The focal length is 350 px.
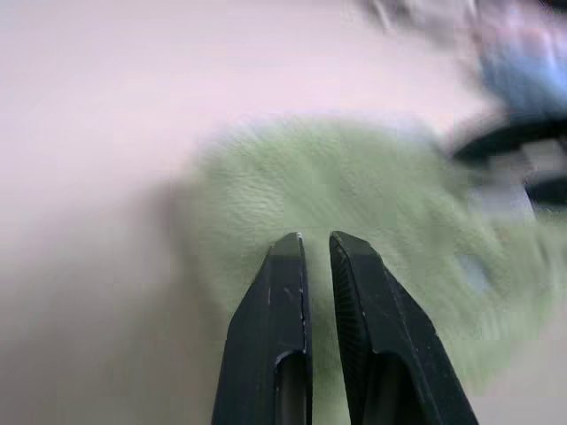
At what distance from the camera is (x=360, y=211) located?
4.93 inches

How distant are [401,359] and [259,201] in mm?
68

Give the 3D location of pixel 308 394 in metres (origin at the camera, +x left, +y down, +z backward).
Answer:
(-0.004, 0.032, -0.062)

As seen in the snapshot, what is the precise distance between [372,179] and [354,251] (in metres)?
0.062

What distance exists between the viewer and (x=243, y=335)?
2.47 inches

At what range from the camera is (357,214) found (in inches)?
4.88

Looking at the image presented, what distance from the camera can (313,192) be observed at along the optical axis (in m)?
0.121

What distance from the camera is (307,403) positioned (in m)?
0.062

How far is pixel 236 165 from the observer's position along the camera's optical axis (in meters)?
0.121

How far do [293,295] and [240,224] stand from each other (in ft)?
0.150

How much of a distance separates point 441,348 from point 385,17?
529mm

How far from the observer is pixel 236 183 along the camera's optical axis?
117mm

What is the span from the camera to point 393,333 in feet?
0.202

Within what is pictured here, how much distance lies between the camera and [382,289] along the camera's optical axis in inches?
2.74

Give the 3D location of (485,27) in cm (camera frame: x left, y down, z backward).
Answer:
(-28.5, -26.4, -48.9)

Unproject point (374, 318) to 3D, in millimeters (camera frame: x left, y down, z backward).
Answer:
(-17, 19, -64)
